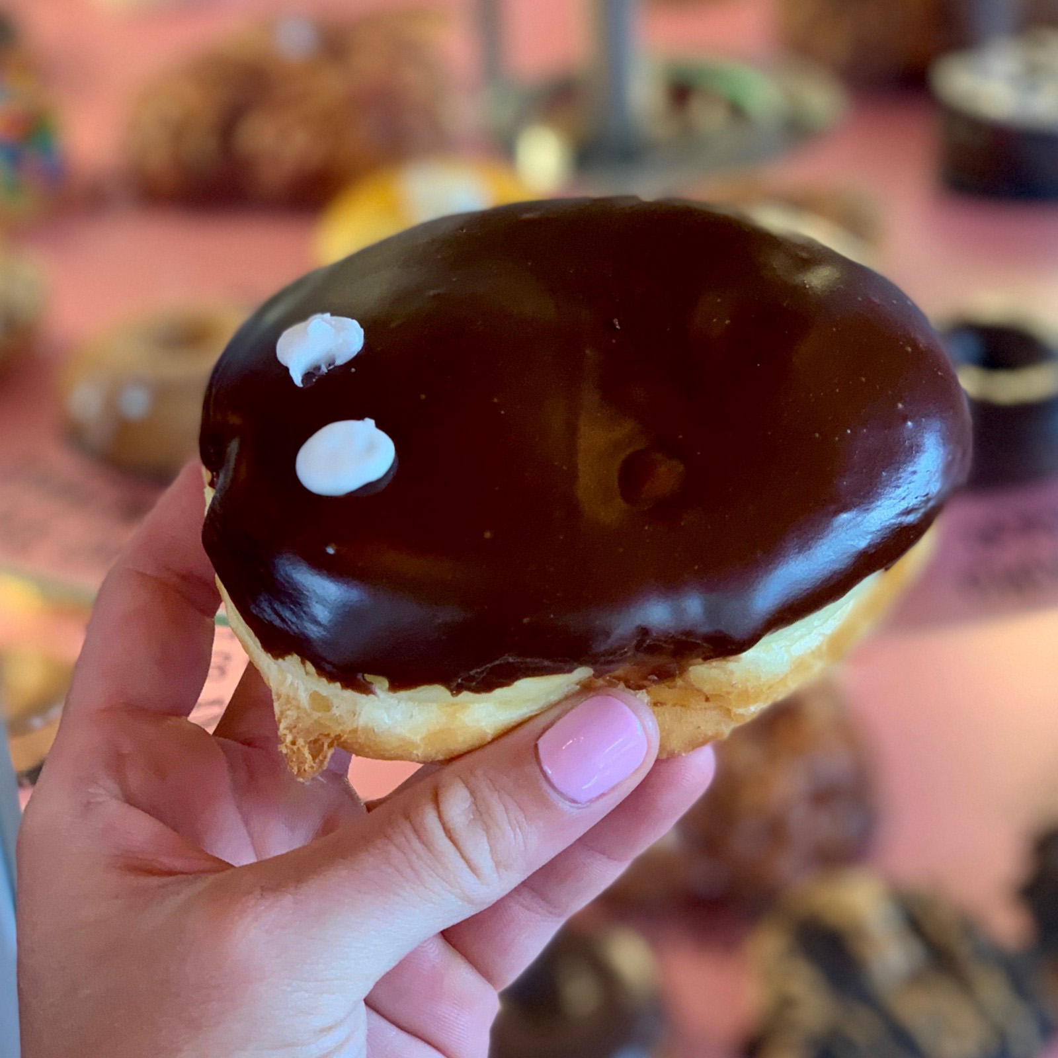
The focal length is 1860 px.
How wide do my fingers need to spread to hold the donut near [566, 473]? I need it in millimetres.
96 millimeters
Which sits further from the lens, the yellow pastry in background near [412, 200] or the donut near [566, 473]?
the yellow pastry in background
